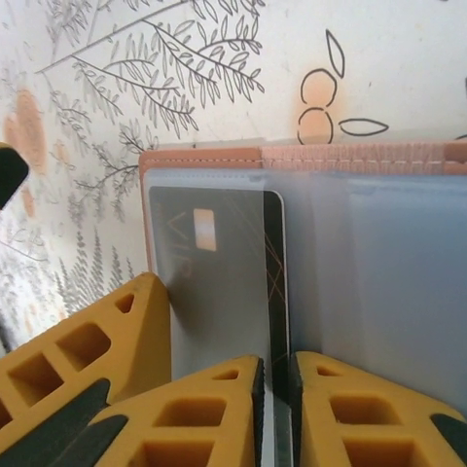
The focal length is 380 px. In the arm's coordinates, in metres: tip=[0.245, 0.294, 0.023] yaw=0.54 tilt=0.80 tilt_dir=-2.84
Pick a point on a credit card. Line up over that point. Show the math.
Credit card: pixel (216, 282)
Spot straight below the gripper: (283, 368)
Error right in the image ≈ -0.024 m
Error up in the image ≈ 0.016 m
Image right, in the arm's axes = (cos(yaw), sin(yaw)) = (cos(0.54), sin(0.54)) = (0.858, 0.514)
Image up, in the arm's axes = (-sin(yaw), cos(yaw)) = (-0.514, 0.858)
Move = error right · image right + error up · image up = -0.024 · (0.858, 0.514) + 0.016 · (-0.514, 0.858) = (-0.029, 0.001) m
Goal = tip + move = (0.245, 0.294) + (-0.029, 0.001) = (0.216, 0.295) m
Length of the move = √((-0.029)² + 0.001²) = 0.029 m
Already lined up (within 0.02 m)? 0.029 ≥ 0.02, so no
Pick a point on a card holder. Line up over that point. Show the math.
Card holder: pixel (352, 156)
Spot straight below the gripper: (283, 368)
Error right in the image ≈ 0.014 m
Error up in the image ≈ 0.052 m
Image right, in the arm's axes = (cos(yaw), sin(yaw)) = (cos(0.54), sin(0.54)) = (0.858, 0.514)
Image up, in the arm's axes = (-sin(yaw), cos(yaw)) = (-0.514, 0.858)
Move = error right · image right + error up · image up = 0.014 · (0.858, 0.514) + 0.052 · (-0.514, 0.858) = (-0.015, 0.052) m
Goal = tip + move = (0.245, 0.294) + (-0.015, 0.052) = (0.230, 0.346) m
Length of the move = √((-0.015)² + 0.052²) = 0.054 m
Already lined up (within 0.02 m)? 0.054 ≥ 0.02, so no
